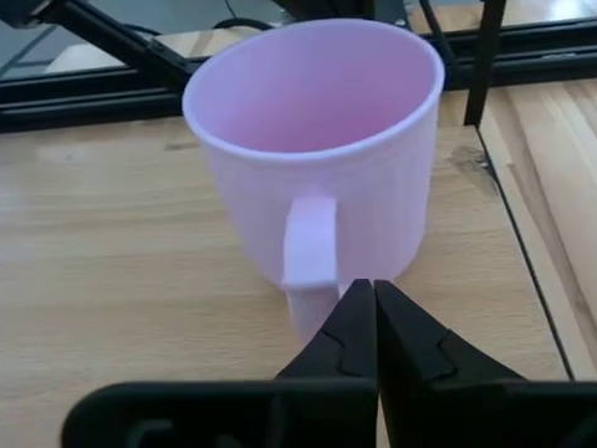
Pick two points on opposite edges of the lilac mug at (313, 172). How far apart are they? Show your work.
Physical size ≈ 8.0 cm
Opposite edges: (229, 211), (437, 115)
Size in the image = √((437 - 229)² + (211 - 115)²) = 229 px
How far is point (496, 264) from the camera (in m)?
0.185
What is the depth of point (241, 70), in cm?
15.9
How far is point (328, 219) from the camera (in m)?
0.120
